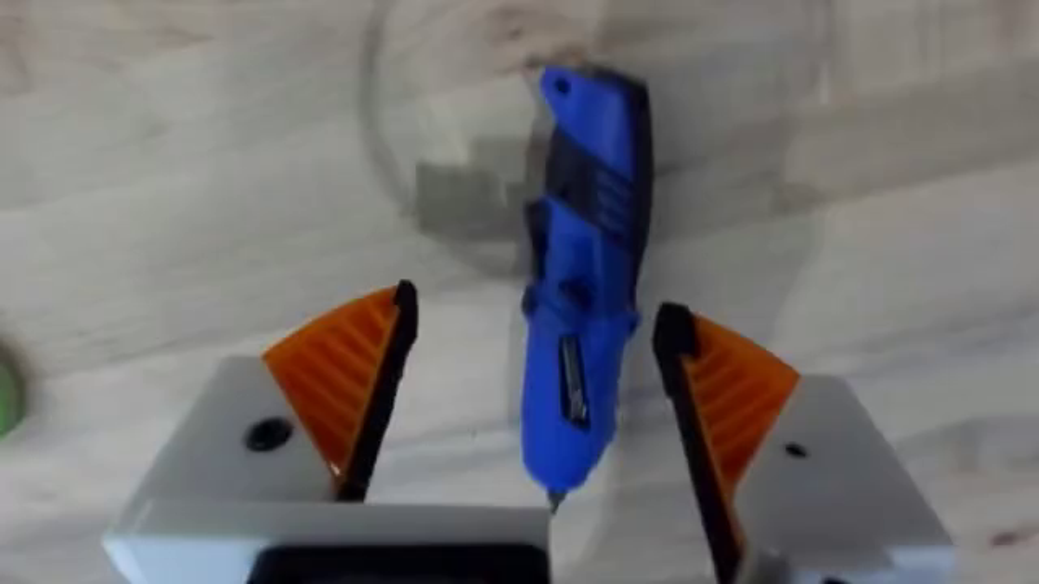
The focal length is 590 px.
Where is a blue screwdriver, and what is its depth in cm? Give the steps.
Location: (590, 213)
Edge pixels: (530, 284), (633, 295)
Size in the image = √((633 - 530)² + (295 - 284)²) = 104 px
True size ≈ 4.6 cm
Depth = focal length × true size / size in the image = 590 × 4.6 / 104 = 26.1 cm
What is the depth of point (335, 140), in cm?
27.2
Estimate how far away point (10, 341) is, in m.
0.320
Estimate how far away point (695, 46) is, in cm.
25.1
